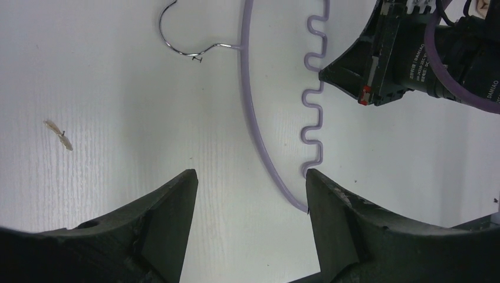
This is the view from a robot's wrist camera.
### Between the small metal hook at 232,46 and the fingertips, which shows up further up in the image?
The small metal hook at 232,46.

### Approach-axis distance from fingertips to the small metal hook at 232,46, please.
0.176 m.

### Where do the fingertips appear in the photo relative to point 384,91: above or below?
Below.

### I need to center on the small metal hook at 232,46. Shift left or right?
Left.

